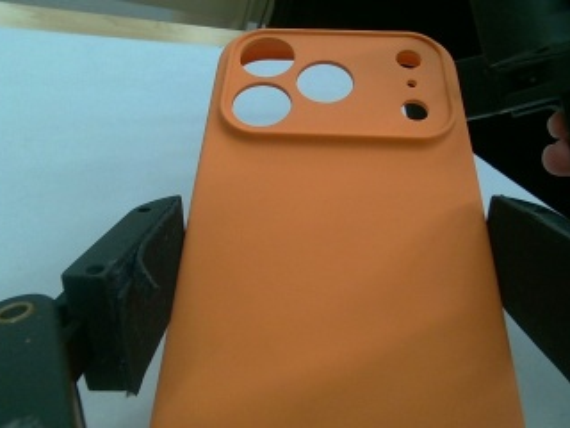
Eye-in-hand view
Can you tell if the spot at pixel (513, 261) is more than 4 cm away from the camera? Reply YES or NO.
YES.
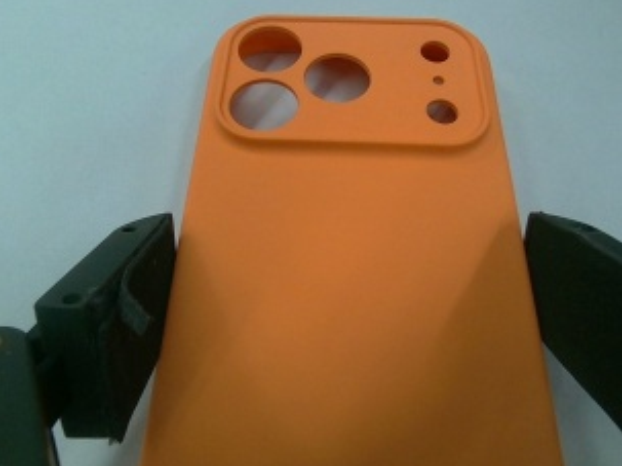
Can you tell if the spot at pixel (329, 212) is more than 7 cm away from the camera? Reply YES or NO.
YES.
